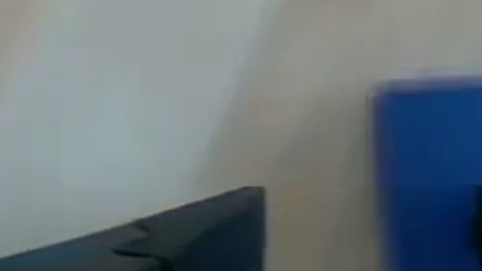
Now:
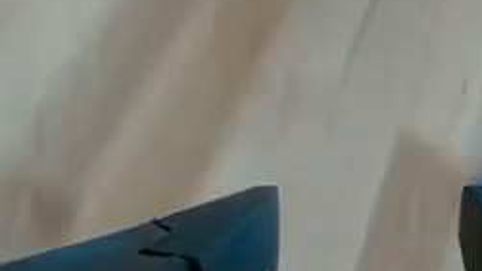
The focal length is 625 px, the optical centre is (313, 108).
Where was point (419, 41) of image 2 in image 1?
out of view
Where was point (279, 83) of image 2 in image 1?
out of view
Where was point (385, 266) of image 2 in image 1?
out of view
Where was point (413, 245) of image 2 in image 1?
out of view
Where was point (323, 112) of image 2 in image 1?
out of view
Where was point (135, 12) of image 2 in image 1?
out of view
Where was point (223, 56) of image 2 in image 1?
out of view
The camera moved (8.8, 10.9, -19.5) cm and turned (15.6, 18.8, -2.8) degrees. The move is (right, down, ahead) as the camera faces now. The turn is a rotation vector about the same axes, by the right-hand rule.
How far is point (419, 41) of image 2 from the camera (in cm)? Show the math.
Match in image 1: out of view, so can't triangulate
Depth ≈ 38.9 cm
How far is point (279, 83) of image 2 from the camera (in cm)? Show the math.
Match in image 1: out of view, so can't triangulate
Depth ≈ 33.6 cm
